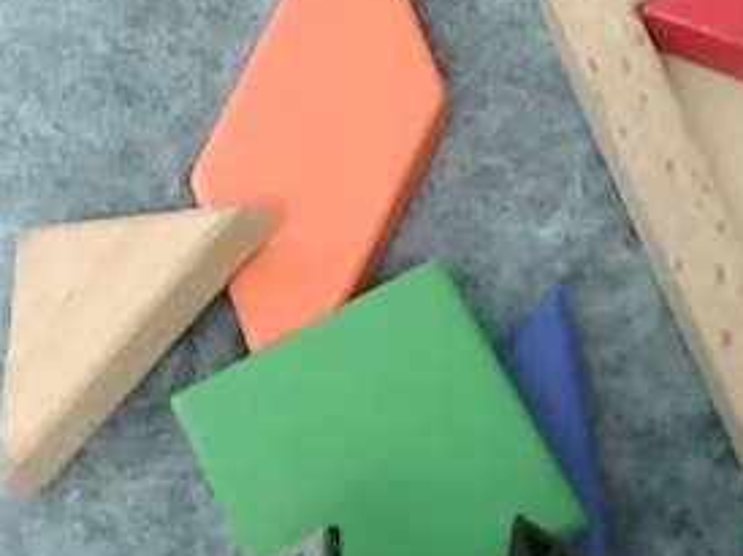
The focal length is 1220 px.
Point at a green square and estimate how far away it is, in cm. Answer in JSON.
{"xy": [380, 427], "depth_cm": 13.7}
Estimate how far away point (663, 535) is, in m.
0.151
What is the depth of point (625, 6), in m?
0.157
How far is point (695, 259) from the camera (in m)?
0.149
